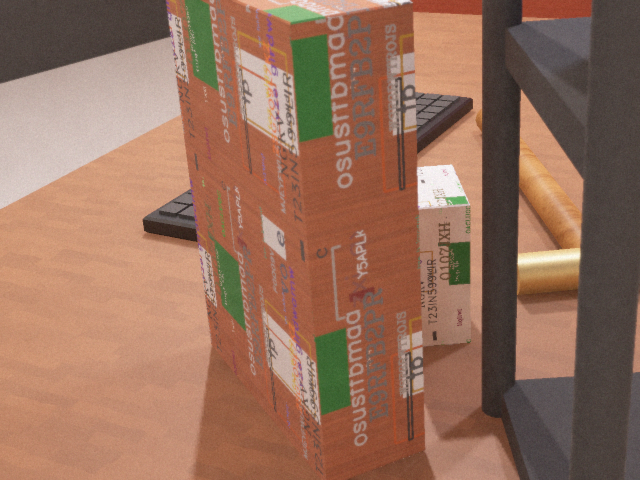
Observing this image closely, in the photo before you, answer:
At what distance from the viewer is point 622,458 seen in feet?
1.04

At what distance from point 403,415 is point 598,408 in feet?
0.62

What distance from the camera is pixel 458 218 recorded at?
1.840 feet

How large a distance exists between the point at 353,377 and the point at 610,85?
235 mm

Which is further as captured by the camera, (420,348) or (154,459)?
(154,459)

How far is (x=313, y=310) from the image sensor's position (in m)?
0.44

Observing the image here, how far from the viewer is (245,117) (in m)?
0.46

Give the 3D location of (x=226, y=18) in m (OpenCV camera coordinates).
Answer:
(-0.042, -0.100, 0.450)

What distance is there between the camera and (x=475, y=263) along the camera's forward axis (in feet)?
2.26

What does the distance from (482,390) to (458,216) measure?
9.8cm

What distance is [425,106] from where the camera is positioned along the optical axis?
95.9cm

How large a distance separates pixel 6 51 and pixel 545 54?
345.8 cm

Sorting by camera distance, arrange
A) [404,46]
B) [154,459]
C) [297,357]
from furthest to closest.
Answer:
[154,459] > [297,357] > [404,46]

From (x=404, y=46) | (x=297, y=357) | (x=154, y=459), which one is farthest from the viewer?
(x=154, y=459)

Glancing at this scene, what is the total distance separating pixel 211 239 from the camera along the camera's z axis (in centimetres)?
55.7

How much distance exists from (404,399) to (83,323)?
256 mm

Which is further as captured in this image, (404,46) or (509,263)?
(509,263)

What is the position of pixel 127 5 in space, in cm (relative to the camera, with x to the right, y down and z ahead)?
(-74.9, -91.3, 389.3)

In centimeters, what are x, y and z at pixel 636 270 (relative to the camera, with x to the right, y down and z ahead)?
(9.2, 0.9, 29.0)

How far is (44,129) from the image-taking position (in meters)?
3.07

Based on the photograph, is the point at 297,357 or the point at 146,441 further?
the point at 146,441

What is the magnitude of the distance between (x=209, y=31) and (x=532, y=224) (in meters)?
0.35

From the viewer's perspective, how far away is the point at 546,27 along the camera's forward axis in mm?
434
